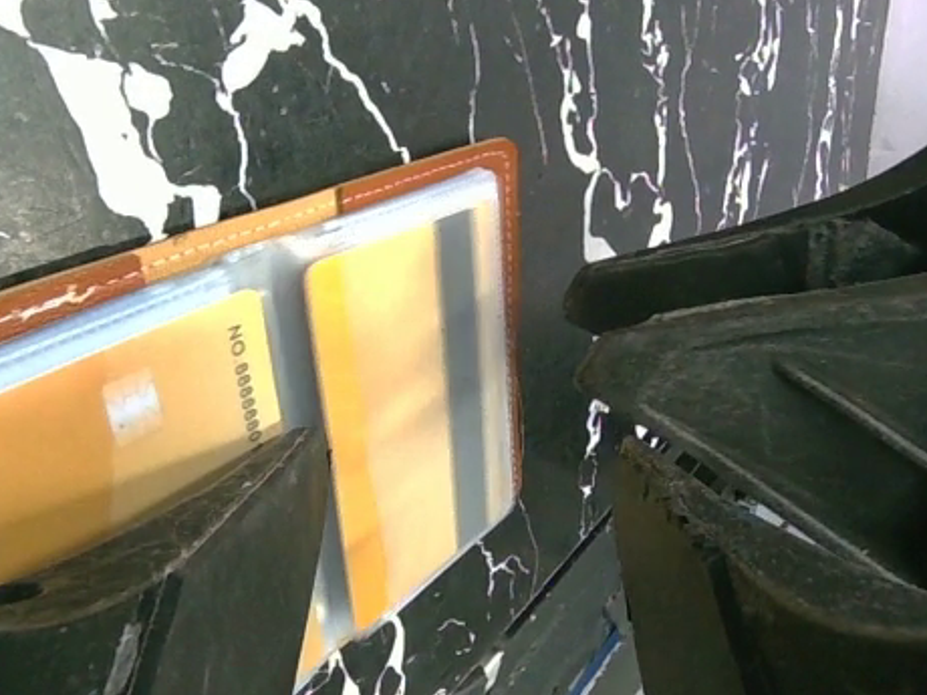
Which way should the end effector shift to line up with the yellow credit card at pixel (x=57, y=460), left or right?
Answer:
With respect to the fingers, the yellow credit card at pixel (x=57, y=460) is located on the left.
